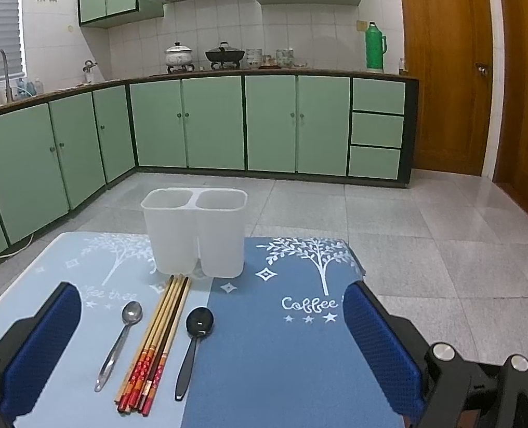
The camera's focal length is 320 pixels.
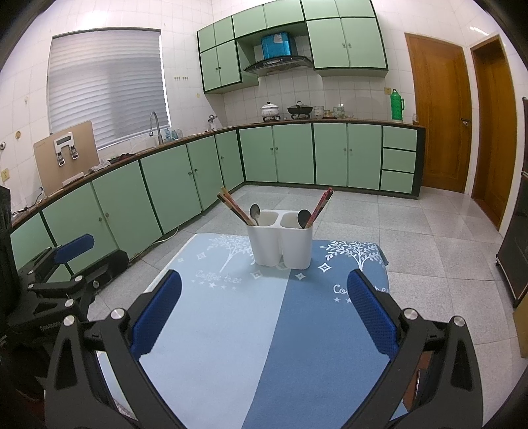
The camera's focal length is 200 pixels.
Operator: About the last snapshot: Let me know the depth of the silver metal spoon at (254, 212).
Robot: 0.48 m
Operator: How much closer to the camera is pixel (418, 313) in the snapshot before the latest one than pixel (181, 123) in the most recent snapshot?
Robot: 1.11 m
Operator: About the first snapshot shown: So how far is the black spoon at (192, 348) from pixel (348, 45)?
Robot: 2.53 m
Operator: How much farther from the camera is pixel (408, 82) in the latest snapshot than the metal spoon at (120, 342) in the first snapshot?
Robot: 1.17 m
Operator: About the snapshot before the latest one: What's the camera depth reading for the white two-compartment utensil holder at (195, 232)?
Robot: 0.45 m
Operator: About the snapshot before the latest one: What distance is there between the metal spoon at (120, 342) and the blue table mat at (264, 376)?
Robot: 0.18 m
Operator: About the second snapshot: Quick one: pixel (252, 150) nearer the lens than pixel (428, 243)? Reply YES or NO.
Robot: NO
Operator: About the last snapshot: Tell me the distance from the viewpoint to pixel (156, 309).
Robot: 0.08 m
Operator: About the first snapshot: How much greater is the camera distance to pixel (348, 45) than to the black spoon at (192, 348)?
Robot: 1.89 m
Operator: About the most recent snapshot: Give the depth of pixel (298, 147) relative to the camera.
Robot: 2.09 m
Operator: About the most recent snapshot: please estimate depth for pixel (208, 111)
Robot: 2.53 m
